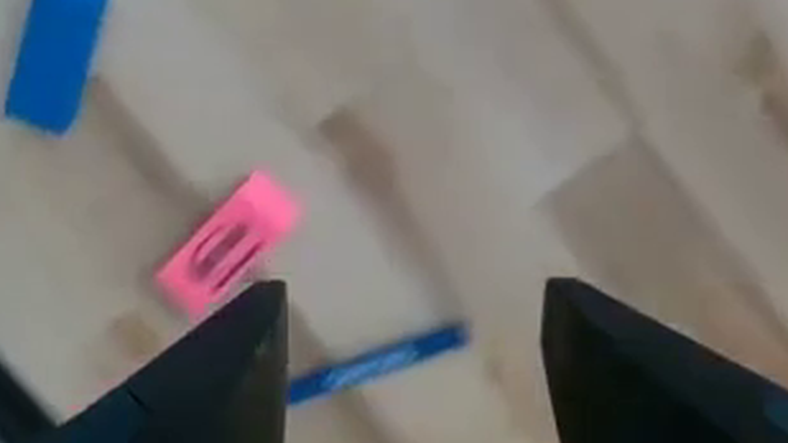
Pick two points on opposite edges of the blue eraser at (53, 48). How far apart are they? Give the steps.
Real size: about 2.3 cm
Edge pixels: (18, 39), (92, 59)
Apparent size = sqrt((92 - 18)^2 + (59 - 39)^2) = 77 px
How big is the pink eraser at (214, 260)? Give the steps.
Real size: about 5.3 cm
Edge pixels: (174, 302), (284, 188)
Apparent size = sqrt((284 - 174)^2 + (302 - 188)^2) = 158 px
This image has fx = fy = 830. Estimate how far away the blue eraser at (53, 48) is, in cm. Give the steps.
Distance = focal length * real size / apparent size = 830 * 2.3 / 77 = 24.8 cm
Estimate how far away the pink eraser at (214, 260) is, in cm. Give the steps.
Distance = focal length * real size / apparent size = 830 * 5.3 / 158 = 27.8 cm
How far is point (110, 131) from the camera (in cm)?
27.0
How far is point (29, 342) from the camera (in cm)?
28.8
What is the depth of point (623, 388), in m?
0.082
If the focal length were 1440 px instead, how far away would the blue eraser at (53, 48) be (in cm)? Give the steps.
Distance = focal length * real size / apparent size = 1440 * 2.3 / 77 = 43.0 cm
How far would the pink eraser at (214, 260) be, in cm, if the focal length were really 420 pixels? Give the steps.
Distance = focal length * real size / apparent size = 420 * 5.3 / 158 = 14.1 cm
